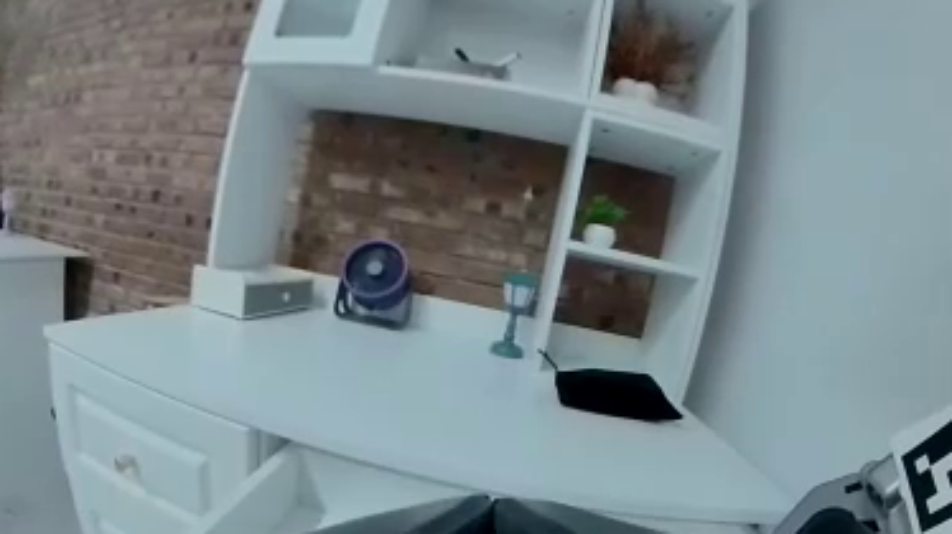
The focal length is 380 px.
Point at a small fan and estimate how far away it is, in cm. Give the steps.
Position in the image: (378, 280)
Endpoints: (339, 283), (411, 283)
Size in pixels = 411 − 339 = 72 px
Real size ≈ 15.9 cm
Depth = focal length × real size / size in pixels = 380 × 15.9 / 72 = 83.9 cm
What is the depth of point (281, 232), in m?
1.00
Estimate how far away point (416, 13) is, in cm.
74.6
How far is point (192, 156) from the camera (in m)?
0.98
